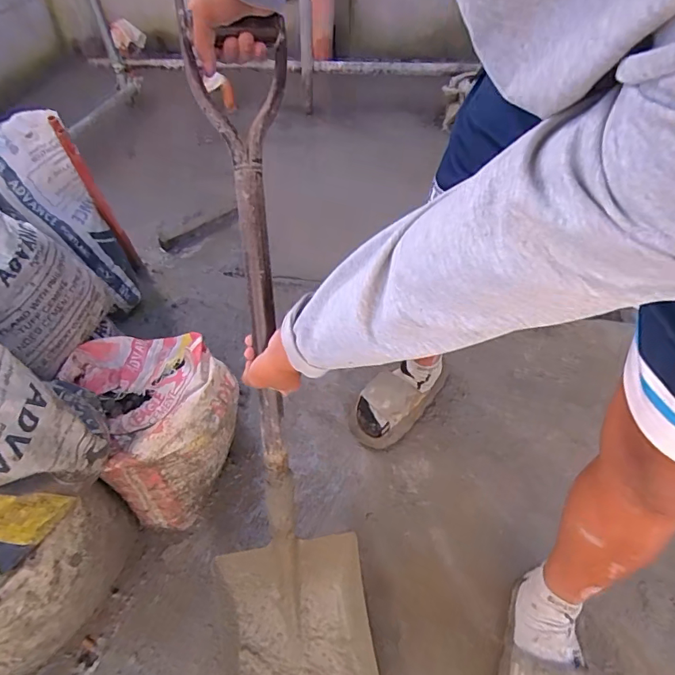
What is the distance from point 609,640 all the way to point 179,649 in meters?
0.719

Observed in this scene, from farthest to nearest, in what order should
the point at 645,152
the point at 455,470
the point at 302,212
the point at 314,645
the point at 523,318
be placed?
the point at 302,212 > the point at 455,470 > the point at 314,645 > the point at 523,318 > the point at 645,152

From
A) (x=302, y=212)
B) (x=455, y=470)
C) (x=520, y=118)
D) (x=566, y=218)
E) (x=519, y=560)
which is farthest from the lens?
(x=302, y=212)

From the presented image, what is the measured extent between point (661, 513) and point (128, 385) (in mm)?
834

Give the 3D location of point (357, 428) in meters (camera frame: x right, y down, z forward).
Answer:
(0.040, 0.208, 1.015)

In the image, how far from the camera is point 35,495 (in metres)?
0.616

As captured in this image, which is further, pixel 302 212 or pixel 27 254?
pixel 302 212

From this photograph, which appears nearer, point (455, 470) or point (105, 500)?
point (105, 500)

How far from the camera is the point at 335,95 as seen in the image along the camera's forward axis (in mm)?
2217

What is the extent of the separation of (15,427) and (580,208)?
623 mm

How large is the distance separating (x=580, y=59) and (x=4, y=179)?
114.8cm

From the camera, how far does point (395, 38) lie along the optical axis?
93.63 inches

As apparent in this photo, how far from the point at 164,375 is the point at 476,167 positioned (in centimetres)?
64.8

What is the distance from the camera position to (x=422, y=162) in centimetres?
238.3

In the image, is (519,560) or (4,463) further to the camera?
(519,560)

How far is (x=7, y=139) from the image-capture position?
0.981 metres

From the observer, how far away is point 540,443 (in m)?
1.000

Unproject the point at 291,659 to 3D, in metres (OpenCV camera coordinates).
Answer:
(-0.074, 0.506, 0.685)

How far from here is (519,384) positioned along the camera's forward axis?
1.097 meters

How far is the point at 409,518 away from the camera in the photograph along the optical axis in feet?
2.897

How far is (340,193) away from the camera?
7.593 ft

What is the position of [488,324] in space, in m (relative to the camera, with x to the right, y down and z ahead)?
(0.087, -0.007, 0.270)

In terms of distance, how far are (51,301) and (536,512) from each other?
3.279 feet
